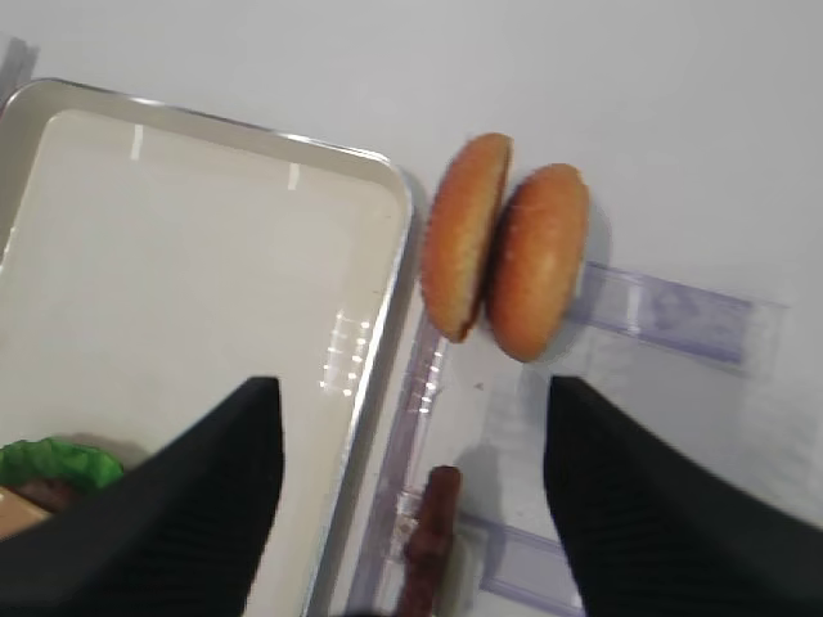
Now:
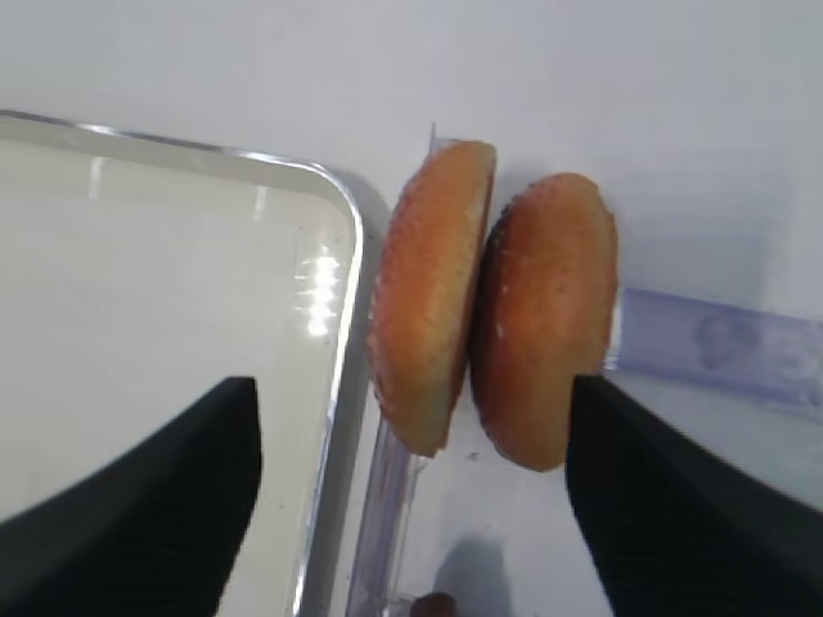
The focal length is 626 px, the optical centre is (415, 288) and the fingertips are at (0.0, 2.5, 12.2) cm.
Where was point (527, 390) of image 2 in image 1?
[525, 291]
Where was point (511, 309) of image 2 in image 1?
[517, 240]
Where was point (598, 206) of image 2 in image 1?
[579, 182]
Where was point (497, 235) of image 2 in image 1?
[510, 200]
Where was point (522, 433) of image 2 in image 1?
[519, 331]
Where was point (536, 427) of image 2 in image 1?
[530, 323]
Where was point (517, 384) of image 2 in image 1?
[518, 288]
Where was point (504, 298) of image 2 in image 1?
[513, 234]
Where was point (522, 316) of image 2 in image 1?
[525, 244]
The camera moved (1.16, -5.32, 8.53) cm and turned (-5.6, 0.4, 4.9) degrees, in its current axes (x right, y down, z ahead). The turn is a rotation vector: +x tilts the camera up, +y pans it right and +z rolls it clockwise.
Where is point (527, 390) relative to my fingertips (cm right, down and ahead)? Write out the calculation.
Match in image 1: (525, 291)
Lens distortion: small
Without the rotation = (525, 291) rotated by (5.6, -0.4, -4.9) degrees = (518, 220)
Shift in y = 220 - 390 = -170 px
Pixels from centre = 220 - 288 = -68 px
Depth = (focal length × move down - pixels from centre × move ahead) / shift = (626 × (-5.32) - (-68) × 8.53) / (-170) = (-3330.32 - (-580.04)) / (-170) = -2750.28 / (-170) = 16.2 cm
Right of the camera = (x - centre x) × depth / focal length = (527 - 415) × 16.2 / 626 = 2.9 cm
Down from the camera = (y - centre y) × depth / focal length = (390 - 288) × 16.2 / 626 = 2.6 cm
Offset = (right, down, depth) - fingertips = (2.9, 2.6, 16.2) - (0.0, 2.5, 12.2) = (2.9, 0.1, 4.0) cm
Between the fingers? no
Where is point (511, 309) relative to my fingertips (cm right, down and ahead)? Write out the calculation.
Match in image 1: (517, 240)
Lens distortion: small
Without the rotation = (517, 240) rotated by (5.6, -0.4, -4.9) degrees = (507, 169)
Shift in y = 169 - 309 = -140 px
Pixels from centre = 169 - 288 = -119 px
Depth = (focal length × move down - pixels from centre × move ahead) / shift = (626 × (-5.32) - (-119) × 8.53) / (-140) = (-3330.32 - (-1015.07)) / (-140) = -2315.25 / (-140) = 16.5 cm
Right of the camera = (x - centre x) × depth / focal length = (511 - 415) × 16.5 / 626 = 2.5 cm
Down from the camera = (y - centre y) × depth / focal length = (309 - 288) × 16.5 / 626 = 0.6 cm
Offset = (right, down, depth) - fingertips = (2.5, 0.6, 16.5) - (0.0, 2.5, 12.2) = (2.5, -1.9, 4.3) cm
Between the fingers? no
